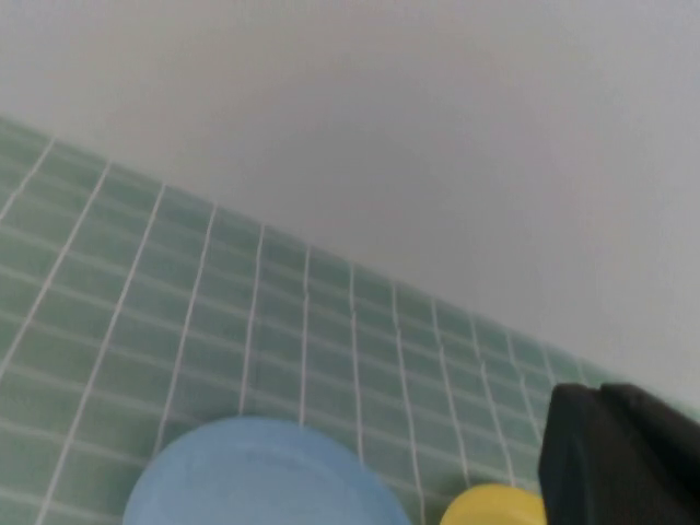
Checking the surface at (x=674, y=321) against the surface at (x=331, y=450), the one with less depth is the surface at (x=331, y=450).
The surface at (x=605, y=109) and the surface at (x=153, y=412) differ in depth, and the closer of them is the surface at (x=153, y=412).
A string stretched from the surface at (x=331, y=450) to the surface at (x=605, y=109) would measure 0.35 metres.
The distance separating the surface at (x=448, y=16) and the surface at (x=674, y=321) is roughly 0.41 metres.
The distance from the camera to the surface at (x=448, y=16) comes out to 0.49 metres.
